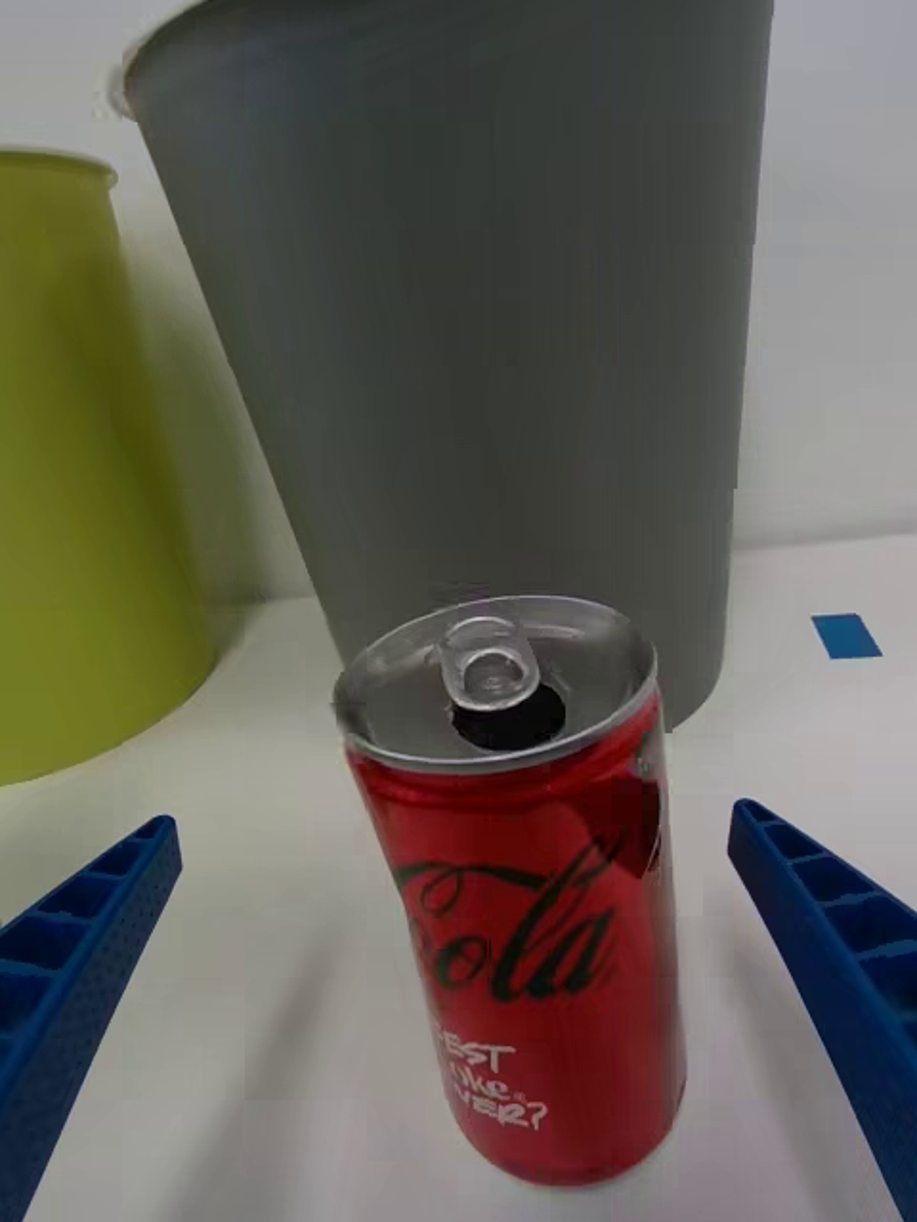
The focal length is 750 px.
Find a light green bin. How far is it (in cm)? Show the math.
Location: (79, 480)
Opposite edges: (106, 168), (106, 751)
Span in the image = 751 - 168 = 583 px
Real span: about 24.8 cm
Depth = focal length * real span / span in the image = 750 * 24.8 / 583 = 31.9 cm
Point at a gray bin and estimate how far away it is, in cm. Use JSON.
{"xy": [497, 289], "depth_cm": 18.8}
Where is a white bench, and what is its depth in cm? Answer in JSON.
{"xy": [268, 726], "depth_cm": 32.6}
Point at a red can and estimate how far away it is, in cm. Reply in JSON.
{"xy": [522, 898], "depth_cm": 10.9}
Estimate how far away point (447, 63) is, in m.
0.162
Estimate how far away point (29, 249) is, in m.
0.267
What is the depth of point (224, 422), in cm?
41.0
